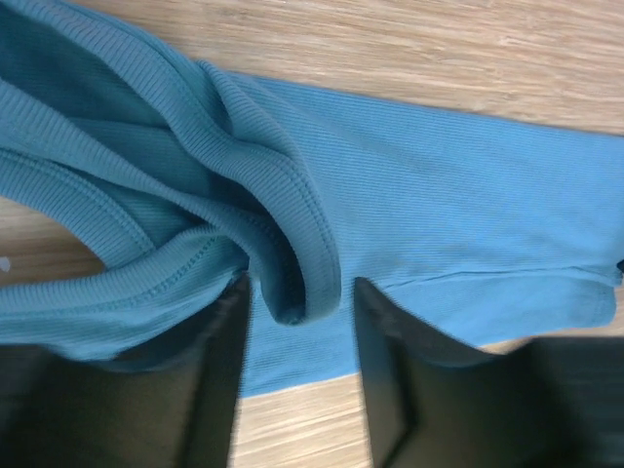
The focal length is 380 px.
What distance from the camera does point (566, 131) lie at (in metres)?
0.251

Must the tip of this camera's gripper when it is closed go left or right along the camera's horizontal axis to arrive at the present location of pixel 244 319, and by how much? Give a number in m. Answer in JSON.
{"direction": "left", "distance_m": 0.020}

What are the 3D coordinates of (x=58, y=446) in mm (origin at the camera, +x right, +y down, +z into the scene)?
(-26, 21, 39)

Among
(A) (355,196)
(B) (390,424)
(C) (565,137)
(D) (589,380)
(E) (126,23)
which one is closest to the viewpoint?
(D) (589,380)

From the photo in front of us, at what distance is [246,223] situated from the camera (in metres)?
0.155

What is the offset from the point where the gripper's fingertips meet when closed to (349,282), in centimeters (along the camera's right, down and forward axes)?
(2.4, 0.7, 6.3)

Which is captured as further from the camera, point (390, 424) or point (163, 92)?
point (163, 92)

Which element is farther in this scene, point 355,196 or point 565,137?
point 565,137

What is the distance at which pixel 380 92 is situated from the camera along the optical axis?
19.3cm

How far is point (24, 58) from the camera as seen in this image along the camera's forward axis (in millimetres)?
133

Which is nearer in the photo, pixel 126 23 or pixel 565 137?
pixel 126 23

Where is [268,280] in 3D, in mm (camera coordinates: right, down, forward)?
(-18, 18, 157)

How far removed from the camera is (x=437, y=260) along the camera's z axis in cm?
23.9

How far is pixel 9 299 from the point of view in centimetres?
13.8

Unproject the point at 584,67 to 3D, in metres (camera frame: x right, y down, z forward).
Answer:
(0.171, -0.106, 0.238)

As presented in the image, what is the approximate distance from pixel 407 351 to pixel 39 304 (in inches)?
5.44

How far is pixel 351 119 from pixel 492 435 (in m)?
0.162

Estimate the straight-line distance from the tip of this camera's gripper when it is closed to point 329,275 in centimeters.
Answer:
1.1

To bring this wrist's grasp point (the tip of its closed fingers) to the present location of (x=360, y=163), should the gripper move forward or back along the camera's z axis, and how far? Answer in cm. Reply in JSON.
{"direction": "forward", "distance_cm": 4.4}

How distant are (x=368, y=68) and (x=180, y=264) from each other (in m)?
0.127

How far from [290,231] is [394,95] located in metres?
0.104

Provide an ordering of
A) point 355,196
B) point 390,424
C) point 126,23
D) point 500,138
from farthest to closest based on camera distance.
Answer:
point 500,138
point 355,196
point 126,23
point 390,424

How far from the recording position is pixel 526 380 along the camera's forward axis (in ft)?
0.131

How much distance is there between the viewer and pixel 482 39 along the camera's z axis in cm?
20.3

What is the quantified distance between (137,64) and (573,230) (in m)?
0.309

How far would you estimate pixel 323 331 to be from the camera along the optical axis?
22.9 centimetres

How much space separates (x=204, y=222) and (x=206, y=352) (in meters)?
0.088
